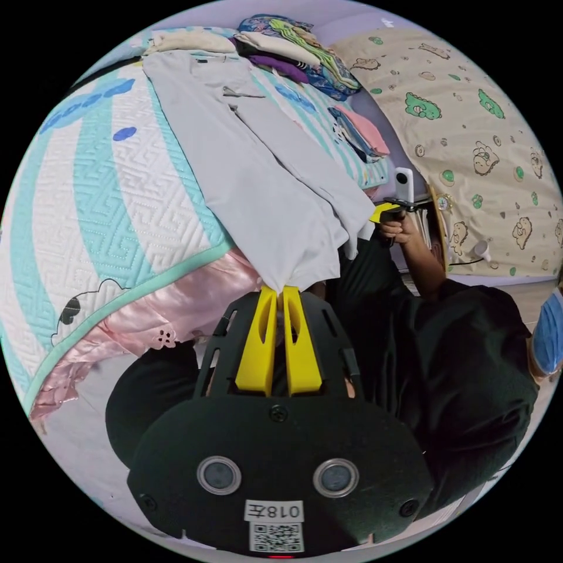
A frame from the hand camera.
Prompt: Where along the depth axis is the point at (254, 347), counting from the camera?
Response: The range from the camera to the point at (254, 347) is 0.078m.

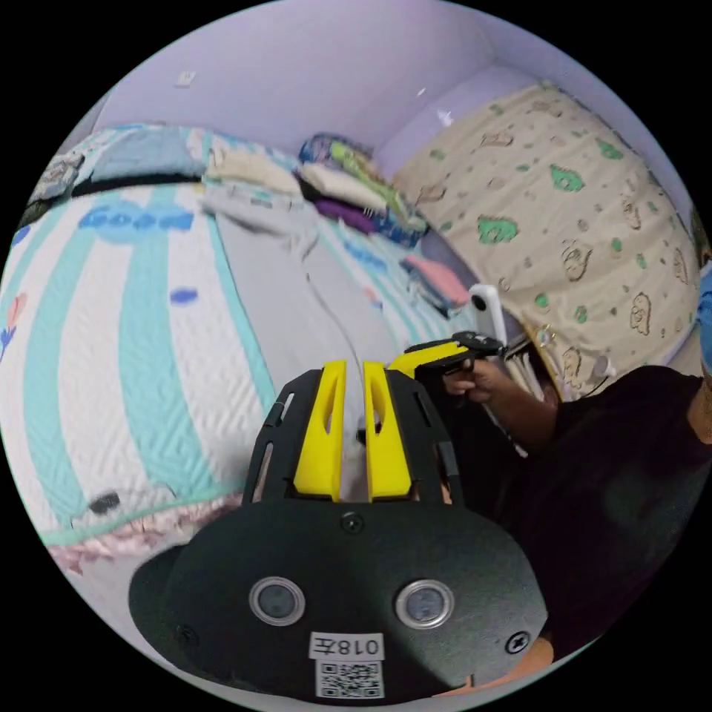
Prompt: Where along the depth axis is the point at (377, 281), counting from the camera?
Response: The range from the camera to the point at (377, 281) is 0.634m.

